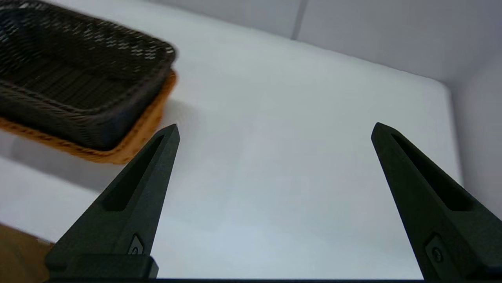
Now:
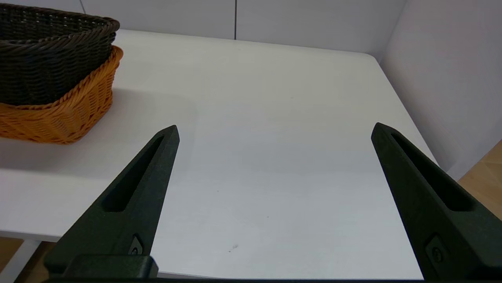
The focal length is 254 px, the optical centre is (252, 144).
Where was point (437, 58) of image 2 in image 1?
out of view
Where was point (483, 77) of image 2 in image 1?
out of view
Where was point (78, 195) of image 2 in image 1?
hidden
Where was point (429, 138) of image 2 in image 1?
hidden
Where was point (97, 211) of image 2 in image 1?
on the gripper
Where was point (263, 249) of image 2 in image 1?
out of view
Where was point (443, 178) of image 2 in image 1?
on the gripper
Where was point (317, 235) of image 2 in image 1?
out of view
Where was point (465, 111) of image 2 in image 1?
out of view
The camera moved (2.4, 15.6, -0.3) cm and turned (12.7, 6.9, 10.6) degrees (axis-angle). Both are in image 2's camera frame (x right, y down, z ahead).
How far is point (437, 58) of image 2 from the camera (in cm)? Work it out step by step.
In image 1: out of view, so can't triangulate
Depth by eye: about 44.5 cm
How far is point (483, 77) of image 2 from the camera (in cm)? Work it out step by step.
In image 1: out of view, so can't triangulate
Depth by eye: about 34.9 cm
